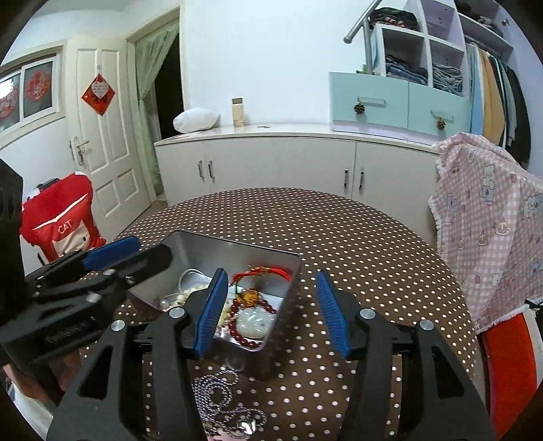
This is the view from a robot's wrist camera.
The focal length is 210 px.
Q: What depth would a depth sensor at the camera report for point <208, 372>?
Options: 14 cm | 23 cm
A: 14 cm
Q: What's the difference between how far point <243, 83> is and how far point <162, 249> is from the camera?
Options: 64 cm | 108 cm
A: 108 cm
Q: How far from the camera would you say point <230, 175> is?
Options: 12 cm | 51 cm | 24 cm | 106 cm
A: 106 cm
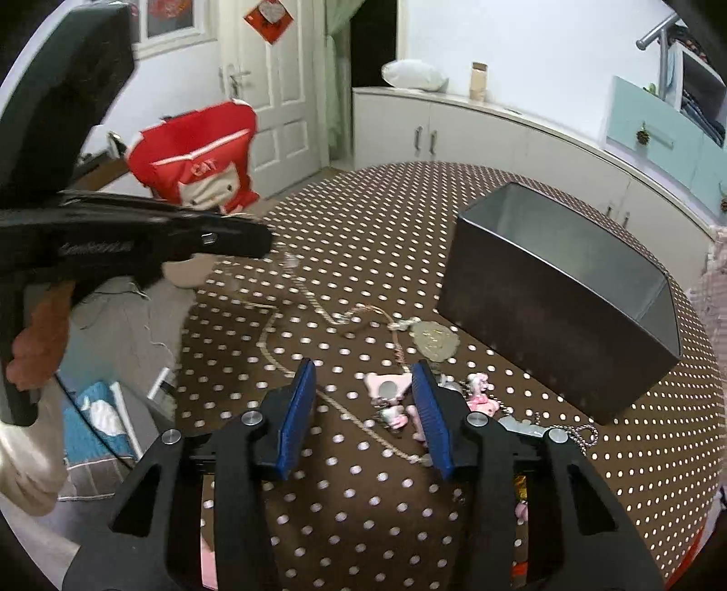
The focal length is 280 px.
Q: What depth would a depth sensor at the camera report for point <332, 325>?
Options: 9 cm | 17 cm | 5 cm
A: 17 cm
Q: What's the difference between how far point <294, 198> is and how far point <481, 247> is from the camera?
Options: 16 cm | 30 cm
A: 16 cm
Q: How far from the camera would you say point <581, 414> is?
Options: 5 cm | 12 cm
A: 12 cm
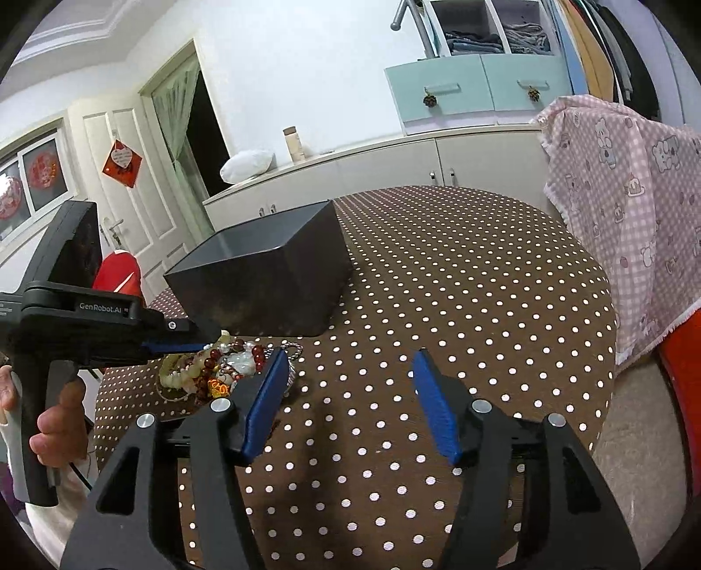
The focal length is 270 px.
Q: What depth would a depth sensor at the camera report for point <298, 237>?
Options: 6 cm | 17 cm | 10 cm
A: 17 cm
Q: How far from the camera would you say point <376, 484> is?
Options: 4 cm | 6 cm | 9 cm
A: 9 cm
